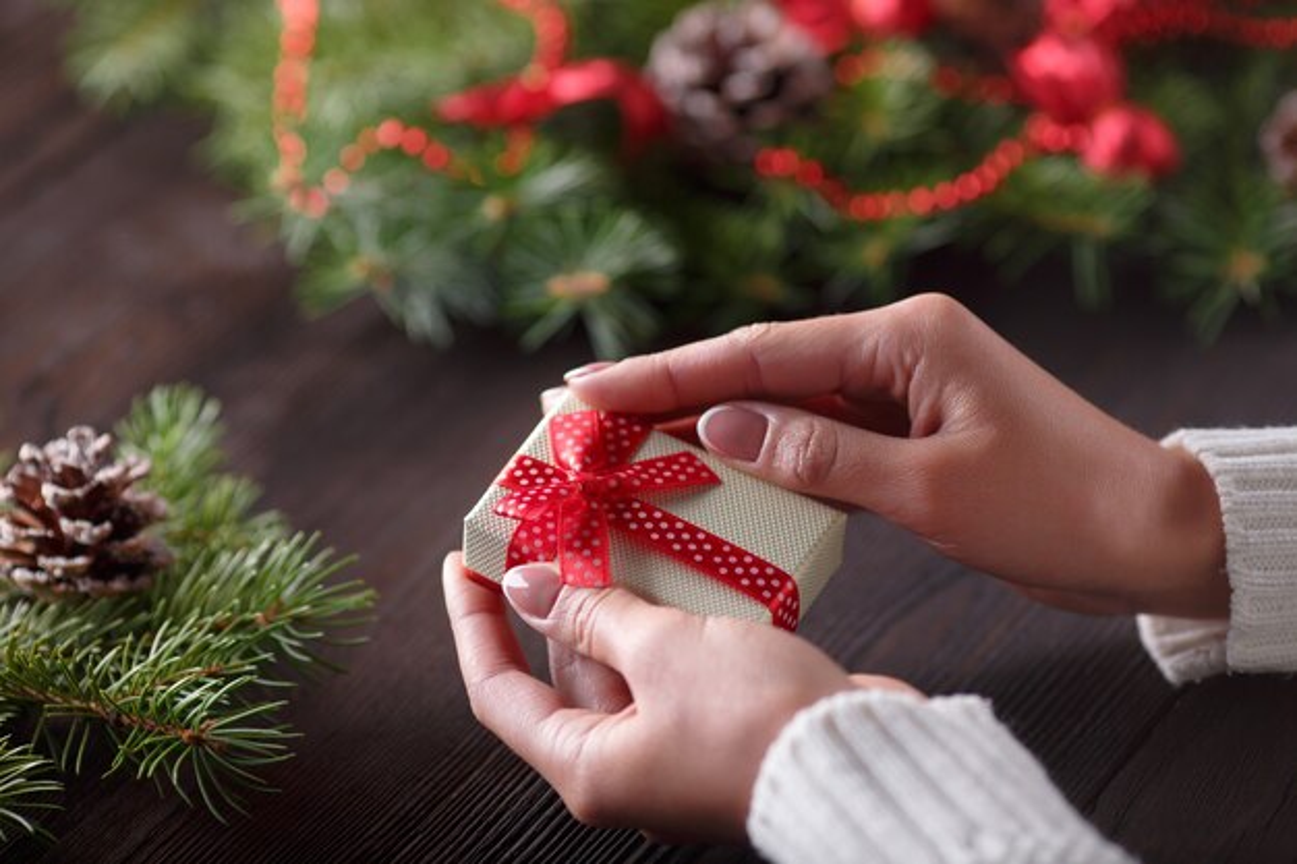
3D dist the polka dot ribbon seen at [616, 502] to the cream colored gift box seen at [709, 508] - 0.022 m.
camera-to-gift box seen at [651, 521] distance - 0.512 m.
